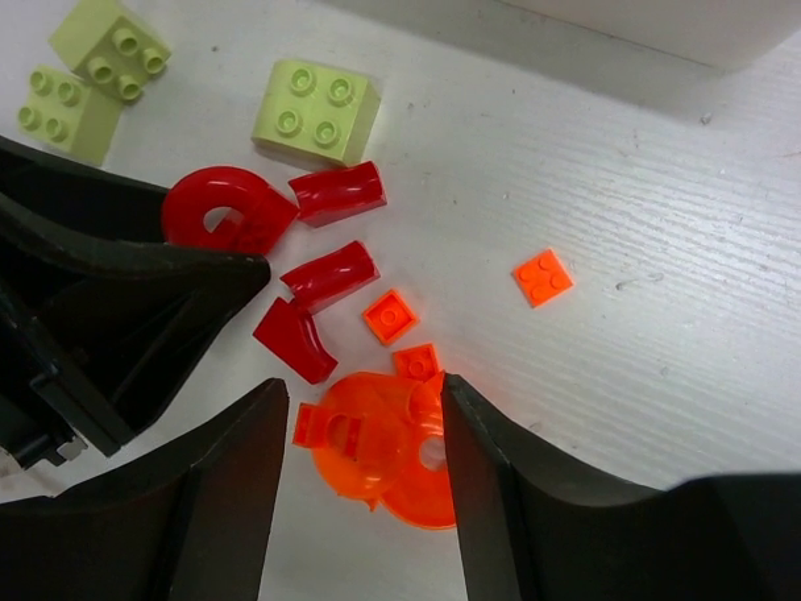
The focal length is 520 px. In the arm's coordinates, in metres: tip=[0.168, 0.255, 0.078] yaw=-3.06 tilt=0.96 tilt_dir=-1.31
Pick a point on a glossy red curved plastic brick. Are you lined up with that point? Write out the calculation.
Glossy red curved plastic brick: pixel (261, 216)
Going straight down, the gripper lands at: (398, 379)
Offset right in the image: about -0.051 m
Offset up in the image: about 0.062 m
Image right, in the arm's axes = (cos(yaw), sin(yaw)) = (cos(-3.06), sin(-3.06)) = (-0.997, -0.082)
Image up, in the arm's axes = (-sin(yaw), cos(yaw)) = (0.082, -0.997)
Move = offset right * image right + offset up * image up = -0.051 * (-0.997, -0.082) + 0.062 * (0.082, -0.997) = (0.056, -0.058) m
Target = tip + move = (0.168, 0.255) + (0.056, -0.058) = (0.224, 0.197) m
Length of the move = sqrt(0.056^2 + (-0.058)^2) = 0.081 m
Lined up (within 0.02 m)? 0.081 >= 0.02, so no
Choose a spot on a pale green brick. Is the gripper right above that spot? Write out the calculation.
Pale green brick: pixel (319, 108)
Going straight down, the gripper lands at: (398, 379)
Offset right in the image: about -0.026 m
Offset up in the image: about 0.100 m
Image right, in the arm's axes = (cos(yaw), sin(yaw)) = (cos(-3.06), sin(-3.06)) = (-0.997, -0.082)
Image up, in the arm's axes = (-sin(yaw), cos(yaw)) = (0.082, -0.997)
Move = offset right * image right + offset up * image up = -0.026 * (-0.997, -0.082) + 0.100 * (0.082, -0.997) = (0.034, -0.098) m
Target = tip + move = (0.168, 0.255) + (0.034, -0.098) = (0.202, 0.157) m
Length of the move = sqrt(0.034^2 + (-0.098)^2) = 0.104 m
Lined up (within 0.02 m)? 0.104 >= 0.02, so no
